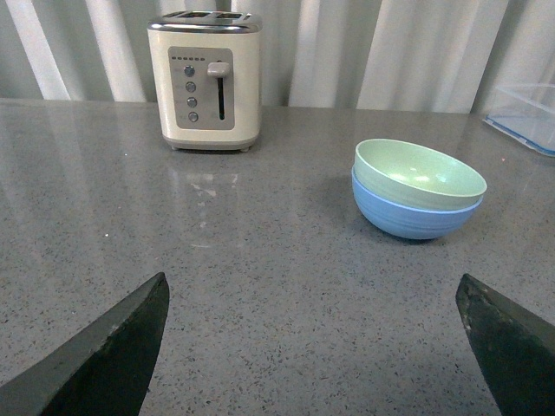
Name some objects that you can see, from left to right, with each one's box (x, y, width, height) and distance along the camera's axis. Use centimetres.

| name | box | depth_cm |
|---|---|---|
| cream toaster | [147, 11, 115, 140] | 45.8 |
| blue bowl | [351, 169, 132, 70] | 34.2 |
| light green bowl | [354, 139, 132, 72] | 42.8 |
| clear plastic container | [485, 84, 70, 73] | 65.6 |

